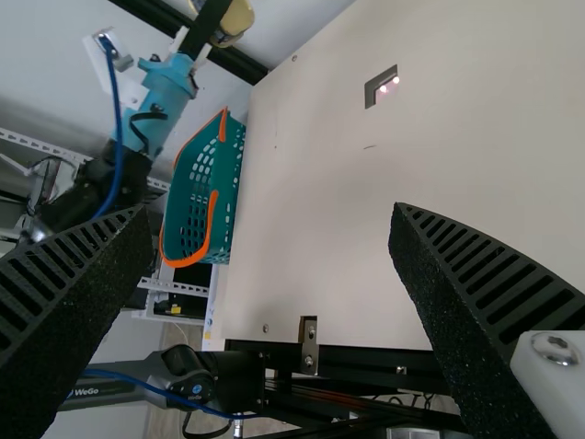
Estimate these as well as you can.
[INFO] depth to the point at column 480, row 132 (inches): 16
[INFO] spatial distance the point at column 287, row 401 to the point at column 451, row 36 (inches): 22
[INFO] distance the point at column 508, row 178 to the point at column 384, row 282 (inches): 7
